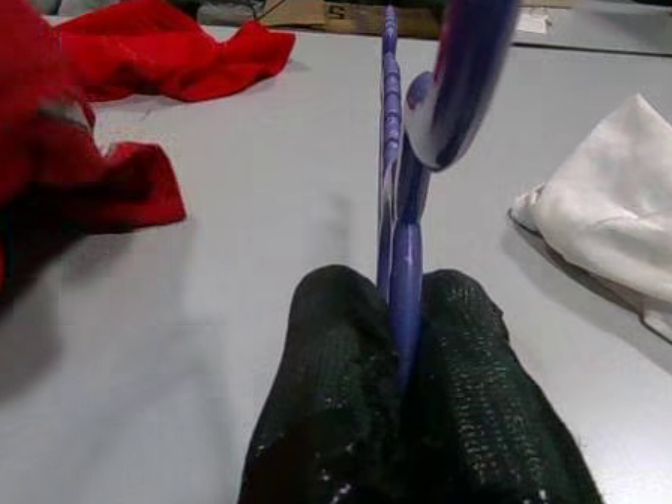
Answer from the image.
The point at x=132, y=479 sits 20.8 centimeters from the camera.
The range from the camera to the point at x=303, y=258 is 32.2 centimeters.
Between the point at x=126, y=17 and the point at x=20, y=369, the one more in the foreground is the point at x=20, y=369.
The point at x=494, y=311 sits 8.3 centimeters from the camera.
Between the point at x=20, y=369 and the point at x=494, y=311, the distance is 22.2 centimeters.
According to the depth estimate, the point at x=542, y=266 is 33.4 centimeters from the camera.
